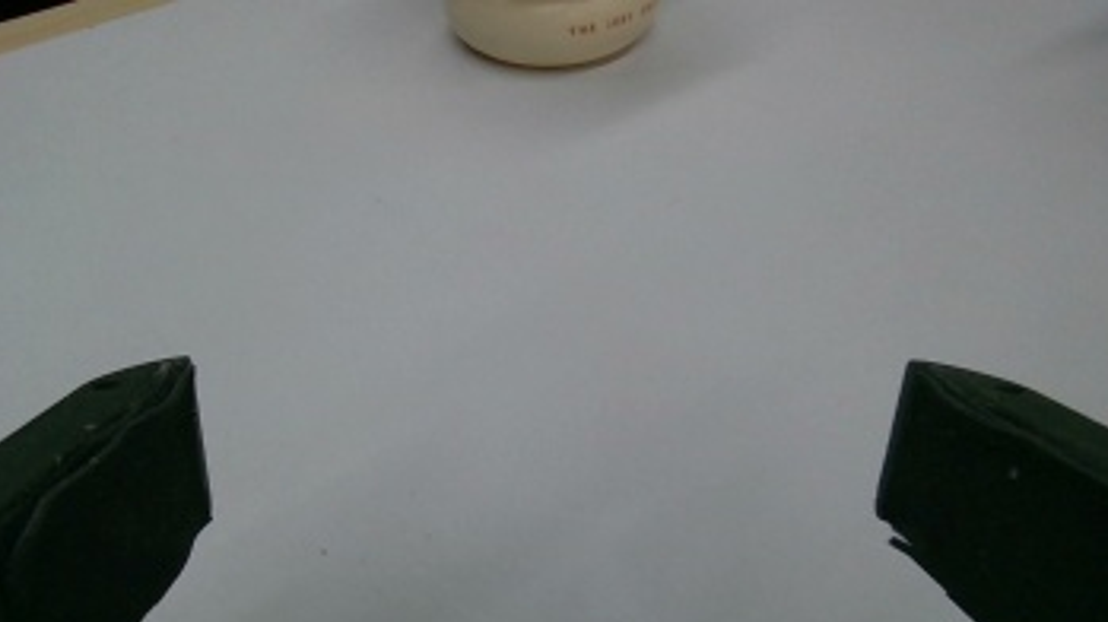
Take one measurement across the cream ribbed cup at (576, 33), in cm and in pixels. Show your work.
Real size ≈ 8.4 cm
Edges: (458, 33), (642, 33)
Size in pixels = 642 - 458 = 184 px
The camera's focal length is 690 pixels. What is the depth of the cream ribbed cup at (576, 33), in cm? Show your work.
Distance from the camera = focal length × real size / size in pixels = 690 × 8.4 / 184 = 31.5 cm
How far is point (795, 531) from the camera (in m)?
0.17
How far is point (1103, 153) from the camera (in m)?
0.27
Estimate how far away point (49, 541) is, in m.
0.06
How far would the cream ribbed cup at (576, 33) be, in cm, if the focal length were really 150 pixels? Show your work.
Distance from the camera = focal length × real size / size in pixels = 150 × 8.4 / 184 = 6.8 cm
